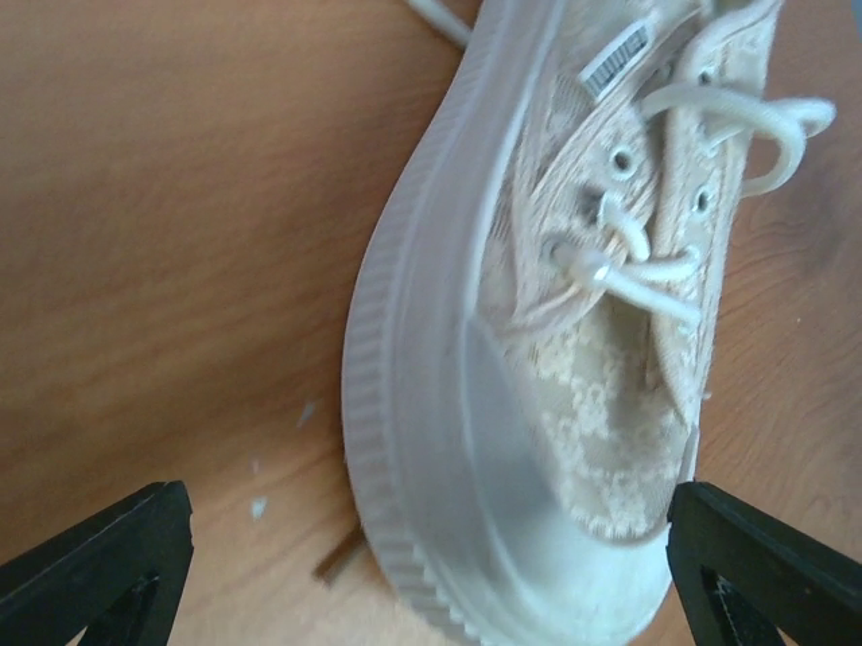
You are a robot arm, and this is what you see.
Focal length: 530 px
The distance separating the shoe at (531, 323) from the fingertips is 4.4 centimetres.
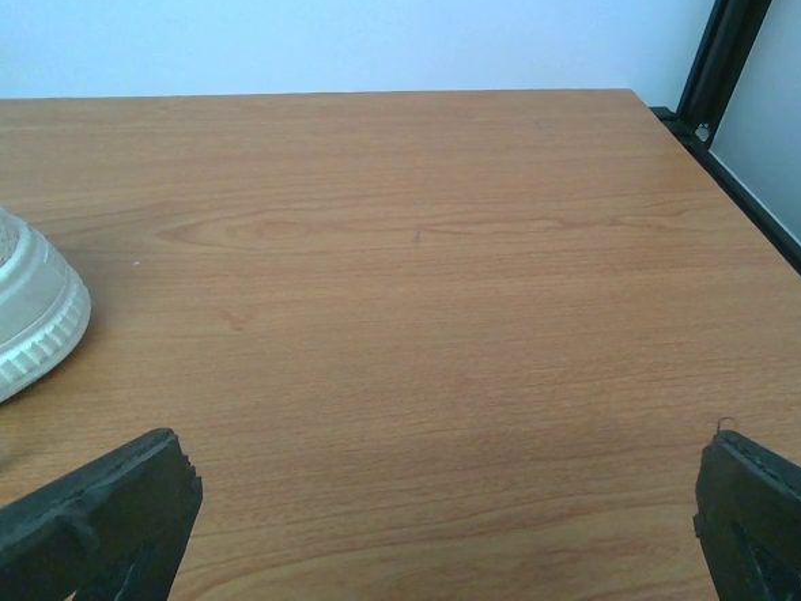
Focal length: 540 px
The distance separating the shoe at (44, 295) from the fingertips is 19.5 centimetres.
